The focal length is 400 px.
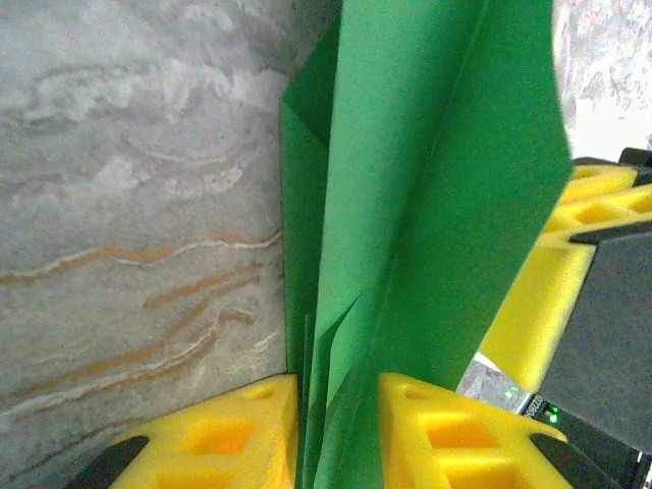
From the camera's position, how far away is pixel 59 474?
0.061 m

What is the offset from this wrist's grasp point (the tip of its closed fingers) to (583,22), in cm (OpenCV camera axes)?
(10.4, -12.8, 7.2)

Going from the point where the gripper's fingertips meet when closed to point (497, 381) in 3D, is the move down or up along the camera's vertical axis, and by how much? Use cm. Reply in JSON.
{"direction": "down", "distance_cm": 4.3}

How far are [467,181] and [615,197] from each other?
41 millimetres

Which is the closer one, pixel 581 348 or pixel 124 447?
pixel 124 447

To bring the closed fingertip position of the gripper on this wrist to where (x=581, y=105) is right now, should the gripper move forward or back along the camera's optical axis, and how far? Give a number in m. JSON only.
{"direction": "forward", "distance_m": 0.101}

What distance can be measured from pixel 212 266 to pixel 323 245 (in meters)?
0.020

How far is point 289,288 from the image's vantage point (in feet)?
0.275

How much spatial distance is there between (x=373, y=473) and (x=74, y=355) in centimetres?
7.4

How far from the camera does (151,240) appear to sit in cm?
6.1

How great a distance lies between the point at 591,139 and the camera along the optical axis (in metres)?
0.226

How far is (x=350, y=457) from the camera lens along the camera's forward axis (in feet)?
0.343

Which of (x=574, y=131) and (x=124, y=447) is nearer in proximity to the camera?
(x=124, y=447)

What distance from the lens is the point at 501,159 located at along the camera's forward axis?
73 millimetres

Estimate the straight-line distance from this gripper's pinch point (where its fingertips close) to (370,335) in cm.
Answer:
1.6

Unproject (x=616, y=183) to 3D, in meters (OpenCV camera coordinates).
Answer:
(0.077, -0.016, 0.106)

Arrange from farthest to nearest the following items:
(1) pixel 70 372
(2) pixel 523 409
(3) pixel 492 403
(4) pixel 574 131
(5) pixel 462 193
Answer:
(2) pixel 523 409, (3) pixel 492 403, (4) pixel 574 131, (5) pixel 462 193, (1) pixel 70 372

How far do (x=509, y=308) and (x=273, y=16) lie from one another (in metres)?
0.073

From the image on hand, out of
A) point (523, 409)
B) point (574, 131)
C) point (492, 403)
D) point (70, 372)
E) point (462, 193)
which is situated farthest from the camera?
point (523, 409)

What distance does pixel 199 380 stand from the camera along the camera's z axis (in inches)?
2.94

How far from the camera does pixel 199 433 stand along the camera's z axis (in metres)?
0.068

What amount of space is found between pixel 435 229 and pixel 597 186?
5.4cm

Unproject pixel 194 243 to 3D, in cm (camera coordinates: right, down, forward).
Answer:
(-2.3, 0.0, 6.6)

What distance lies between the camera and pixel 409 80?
0.075 m

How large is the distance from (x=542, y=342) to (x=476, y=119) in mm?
47

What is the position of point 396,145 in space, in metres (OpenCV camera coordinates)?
(0.013, -0.020, 0.079)

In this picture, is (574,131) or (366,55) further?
(574,131)
